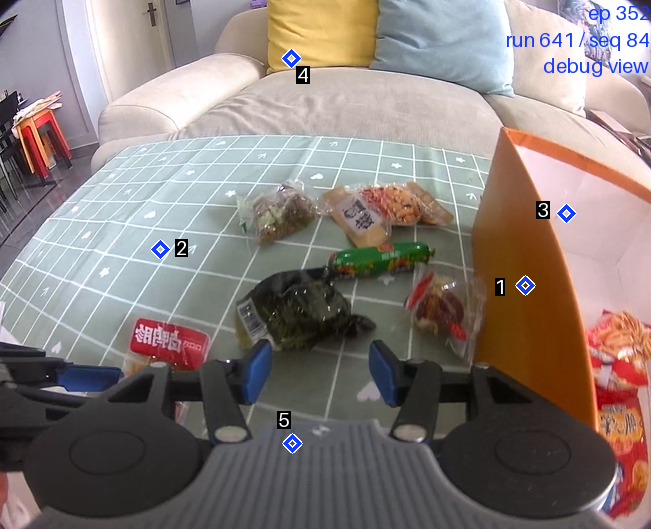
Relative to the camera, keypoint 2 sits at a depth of 0.290 m.
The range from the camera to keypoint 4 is 0.822 m.
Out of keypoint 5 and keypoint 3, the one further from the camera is keypoint 3.
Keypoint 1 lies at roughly 0.135 m from the camera.
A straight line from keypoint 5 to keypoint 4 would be 1.076 m long.
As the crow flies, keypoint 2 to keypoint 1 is 0.320 m.
